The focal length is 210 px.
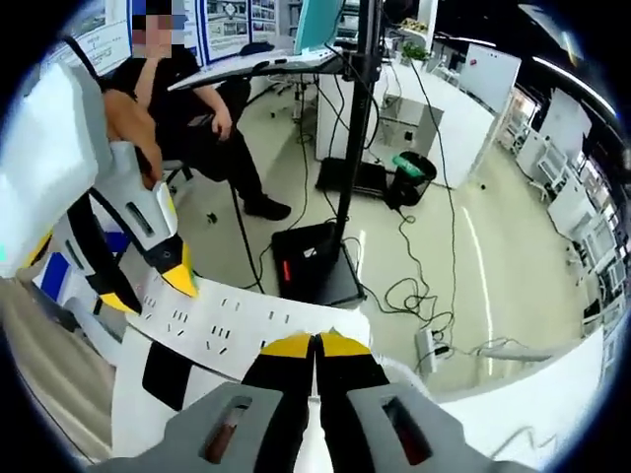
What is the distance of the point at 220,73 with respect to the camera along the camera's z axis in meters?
0.206

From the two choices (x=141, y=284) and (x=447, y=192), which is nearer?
(x=141, y=284)

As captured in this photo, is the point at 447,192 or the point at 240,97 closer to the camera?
the point at 240,97

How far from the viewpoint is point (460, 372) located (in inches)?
26.17

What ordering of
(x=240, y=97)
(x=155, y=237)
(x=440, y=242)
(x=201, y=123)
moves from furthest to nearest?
(x=440, y=242), (x=240, y=97), (x=201, y=123), (x=155, y=237)

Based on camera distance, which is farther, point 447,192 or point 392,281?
point 447,192

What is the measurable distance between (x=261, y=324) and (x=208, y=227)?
3.899 ft

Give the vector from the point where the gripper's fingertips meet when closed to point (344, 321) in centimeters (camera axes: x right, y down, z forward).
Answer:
(1.1, 0.7, 2.0)

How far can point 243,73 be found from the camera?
203mm

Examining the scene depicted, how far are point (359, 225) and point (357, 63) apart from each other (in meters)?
0.945

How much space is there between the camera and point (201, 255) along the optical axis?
1.041 m

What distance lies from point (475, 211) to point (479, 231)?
0.213 metres

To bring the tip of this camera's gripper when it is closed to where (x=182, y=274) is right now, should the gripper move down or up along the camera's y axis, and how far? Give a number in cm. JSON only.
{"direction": "up", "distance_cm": 3.1}

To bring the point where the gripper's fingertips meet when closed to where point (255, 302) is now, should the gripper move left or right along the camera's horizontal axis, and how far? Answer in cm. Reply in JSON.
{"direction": "left", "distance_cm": 5.8}

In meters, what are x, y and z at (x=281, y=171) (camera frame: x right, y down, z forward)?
(-0.247, -0.495, 1.459)

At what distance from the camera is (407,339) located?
0.799 metres

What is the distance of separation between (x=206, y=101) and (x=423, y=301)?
53.15 inches

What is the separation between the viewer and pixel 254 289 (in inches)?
37.31

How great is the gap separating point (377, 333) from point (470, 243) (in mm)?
912

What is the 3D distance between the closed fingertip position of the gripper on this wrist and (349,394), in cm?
7.6

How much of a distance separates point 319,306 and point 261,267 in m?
0.904

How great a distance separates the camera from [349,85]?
970mm

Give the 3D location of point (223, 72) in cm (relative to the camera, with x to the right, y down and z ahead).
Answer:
(-13.3, -24.1, 20.5)

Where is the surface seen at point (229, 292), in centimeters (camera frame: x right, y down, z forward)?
(-7.1, 4.4, 15.8)

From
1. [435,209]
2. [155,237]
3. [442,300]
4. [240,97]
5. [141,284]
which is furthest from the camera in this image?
[435,209]

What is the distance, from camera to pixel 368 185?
1278mm

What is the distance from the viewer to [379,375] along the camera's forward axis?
6.2 cm
